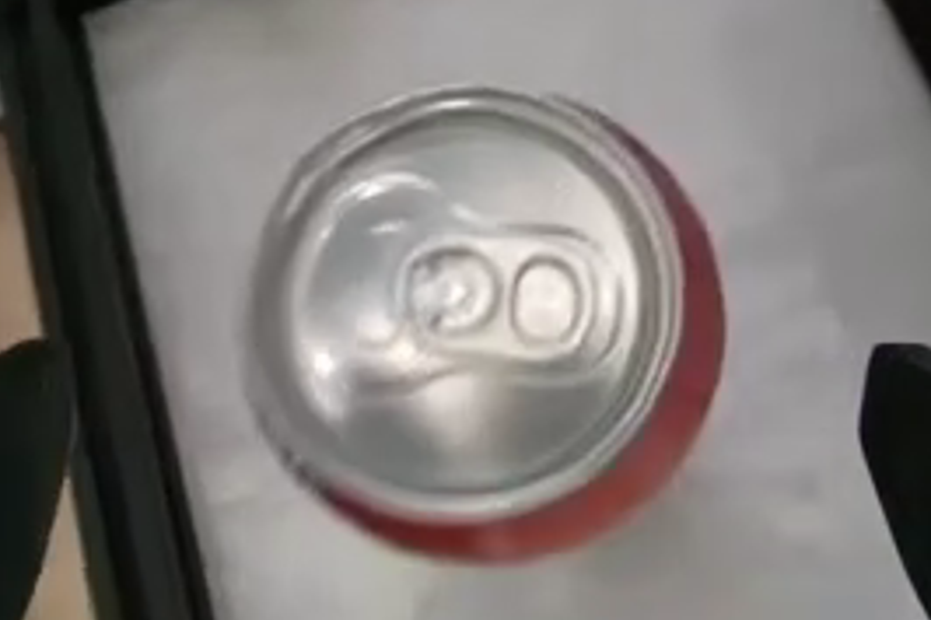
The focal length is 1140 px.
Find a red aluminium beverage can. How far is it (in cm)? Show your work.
Pixel: (491, 317)
Edge pixels: (486, 89), (486, 558)
Size in the image = 558 - 89 = 469 px
Physical size ≈ 5.8 cm
Depth = focal length · physical size / size in the image = 1140 · 5.8 / 469 = 14.1 cm
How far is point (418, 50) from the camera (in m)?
0.280
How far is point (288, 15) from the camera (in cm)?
29.2
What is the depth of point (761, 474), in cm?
23.4
